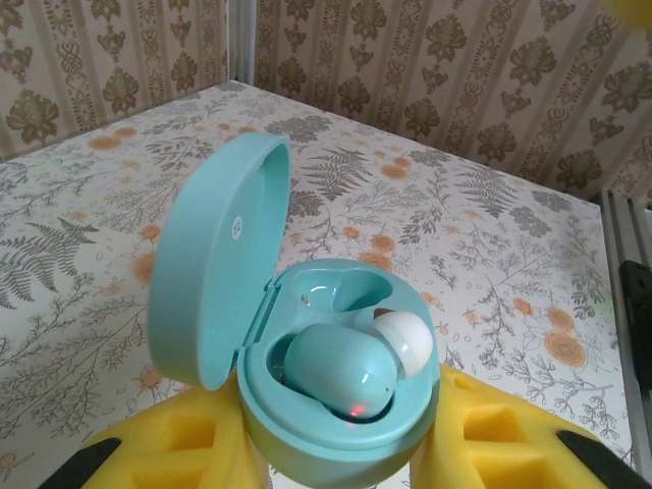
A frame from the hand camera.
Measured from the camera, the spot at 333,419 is 6 cm away.
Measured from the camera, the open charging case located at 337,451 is 6 cm away.
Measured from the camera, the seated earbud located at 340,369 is 6 cm away.
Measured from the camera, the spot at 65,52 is 53 cm away.
